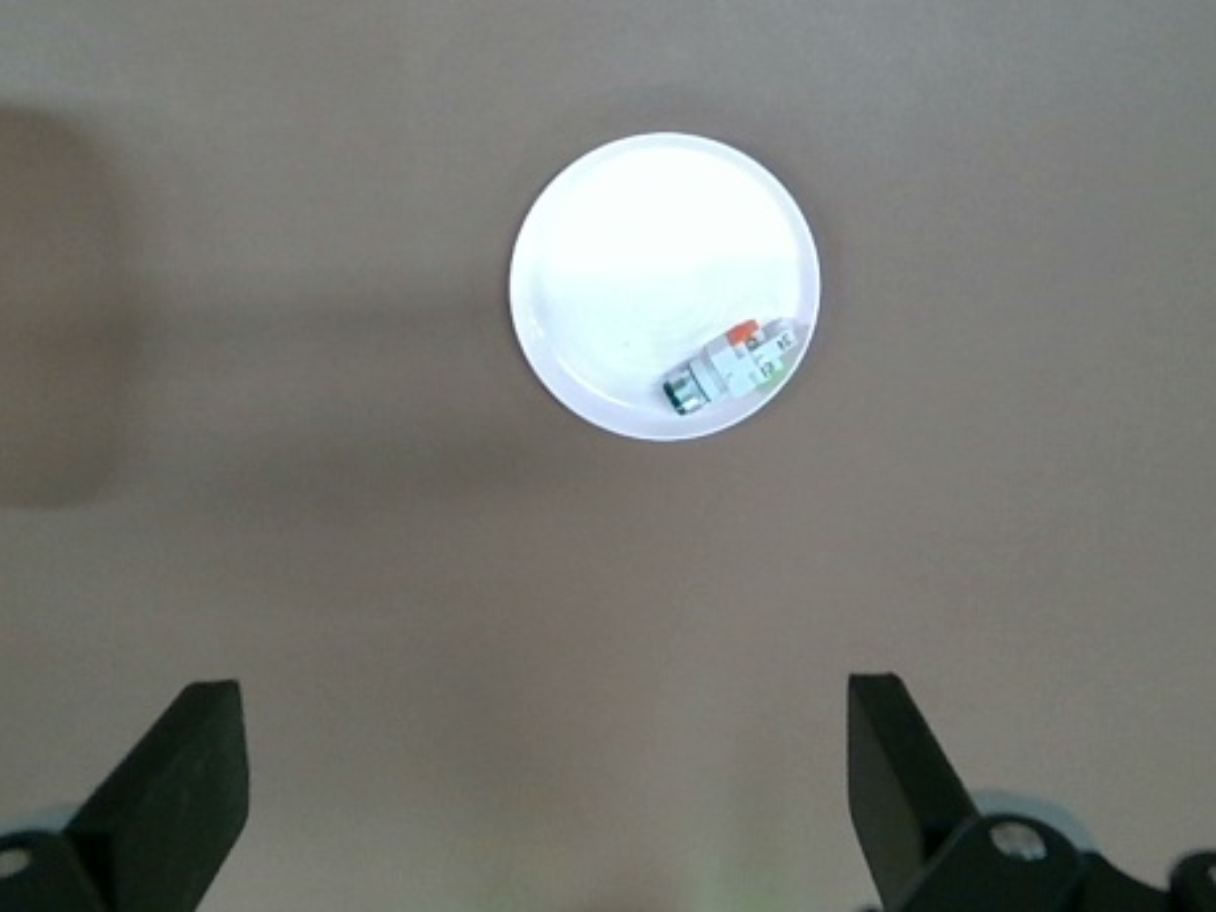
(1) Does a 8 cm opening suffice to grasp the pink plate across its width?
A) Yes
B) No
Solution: B)
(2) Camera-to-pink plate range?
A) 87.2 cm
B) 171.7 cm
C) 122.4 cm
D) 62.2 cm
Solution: D)
